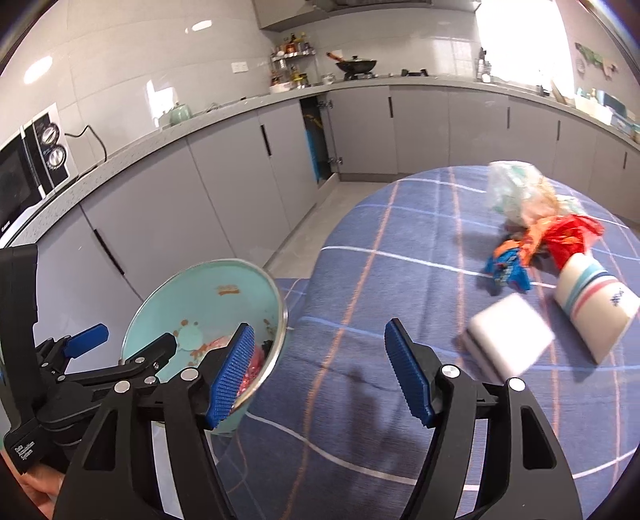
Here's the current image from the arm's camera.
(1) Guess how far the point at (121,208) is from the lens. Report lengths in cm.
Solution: It's 48.6cm away.
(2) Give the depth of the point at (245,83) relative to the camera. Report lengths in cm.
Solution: Estimated at 143.9cm.
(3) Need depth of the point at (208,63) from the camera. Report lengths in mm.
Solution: Somewhere near 1087mm.
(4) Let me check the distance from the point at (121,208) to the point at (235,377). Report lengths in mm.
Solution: Estimated: 648mm.
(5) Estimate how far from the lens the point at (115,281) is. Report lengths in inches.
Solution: The depth is 19.4in.
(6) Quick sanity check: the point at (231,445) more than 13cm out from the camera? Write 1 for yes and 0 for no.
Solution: 1
